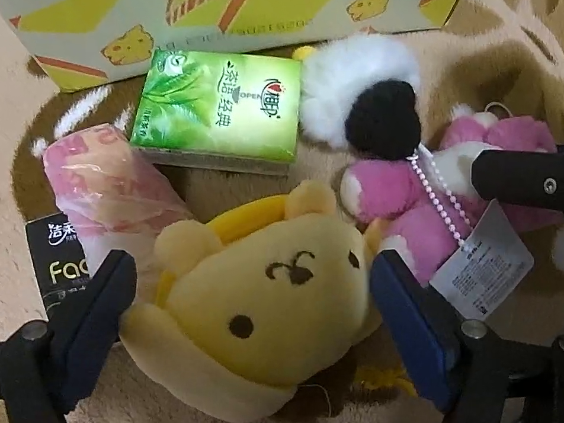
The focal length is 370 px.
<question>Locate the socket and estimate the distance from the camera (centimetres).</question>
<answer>Not in frame.</answer>
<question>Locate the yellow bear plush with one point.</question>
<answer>(x=259, y=304)</answer>
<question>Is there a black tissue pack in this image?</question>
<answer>Yep.</answer>
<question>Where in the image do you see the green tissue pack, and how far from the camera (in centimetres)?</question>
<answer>(x=220, y=109), 15.9 centimetres</answer>
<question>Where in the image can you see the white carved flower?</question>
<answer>No white carved flower in this image.</answer>
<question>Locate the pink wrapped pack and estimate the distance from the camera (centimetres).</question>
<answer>(x=108, y=186), 14.8 centimetres</answer>
